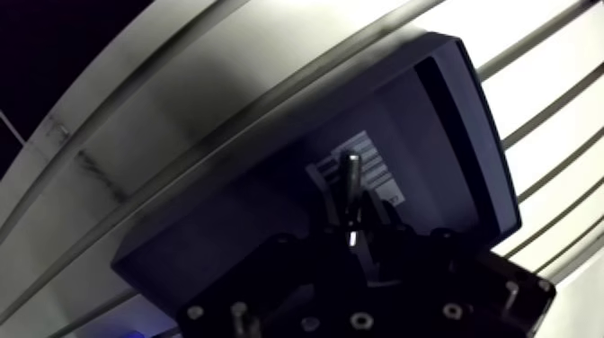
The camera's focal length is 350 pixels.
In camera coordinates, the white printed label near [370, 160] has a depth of 17 cm.
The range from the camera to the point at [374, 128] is 17 cm.
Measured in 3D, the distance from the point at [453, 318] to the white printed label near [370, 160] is 11 cm.
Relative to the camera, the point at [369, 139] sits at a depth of 17 cm.
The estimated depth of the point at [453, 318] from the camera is 8 cm.
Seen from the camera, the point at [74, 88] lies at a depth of 15 cm.
